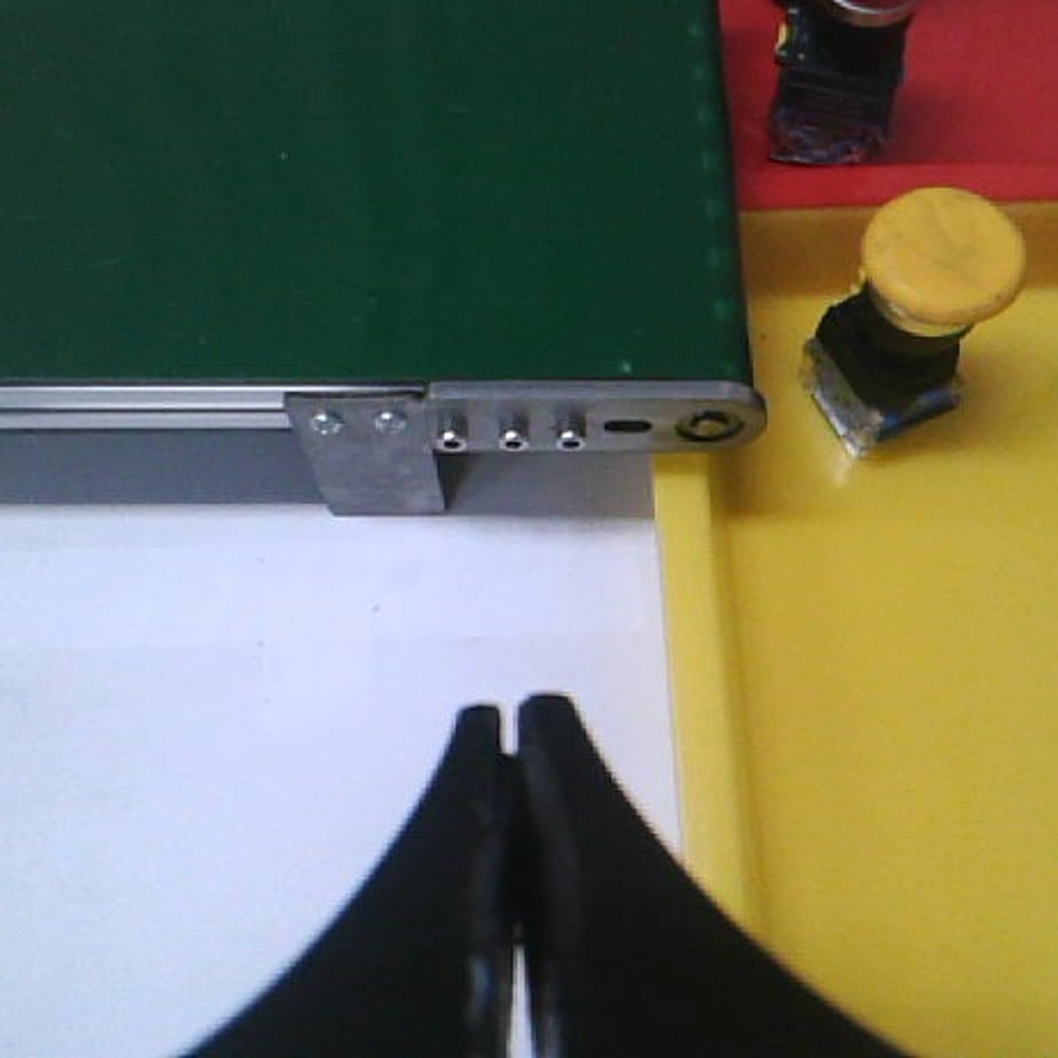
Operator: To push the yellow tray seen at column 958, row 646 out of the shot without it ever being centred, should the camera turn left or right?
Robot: Left.
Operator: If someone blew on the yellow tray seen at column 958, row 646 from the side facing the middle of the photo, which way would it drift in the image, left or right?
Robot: Right.
